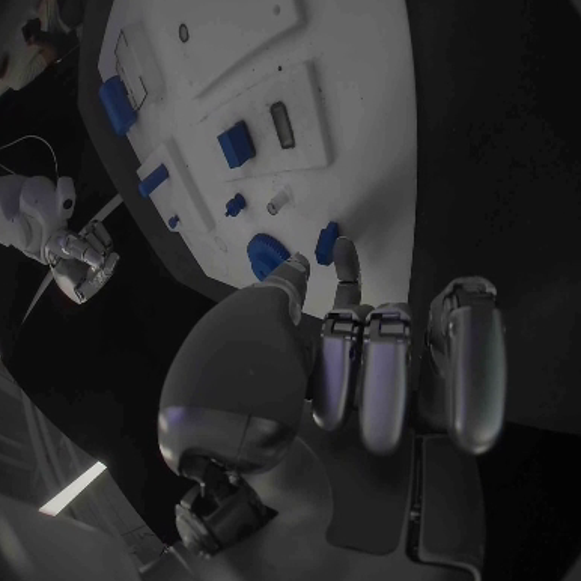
[request] What's the straight distance from the small blue peg at (327, 240) over to the board at (351, 59)? (Unit: millimeters) Roughly is fine. Digits only.
[reply] 95
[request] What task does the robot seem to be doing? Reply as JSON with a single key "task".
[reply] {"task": "picking up or handling small blue parts on a white table, possibly for assembly"}
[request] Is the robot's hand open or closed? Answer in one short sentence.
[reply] The hand looks partly open, with the thumb and index finger reaching forward and the other fingers curled.
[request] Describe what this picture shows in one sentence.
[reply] A robotic hand reaches over a white table holding blue parts and pale boards, with another robot hand visible at the left.
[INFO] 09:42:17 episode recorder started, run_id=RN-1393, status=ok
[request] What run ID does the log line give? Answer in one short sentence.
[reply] The run ID is RN-1393.
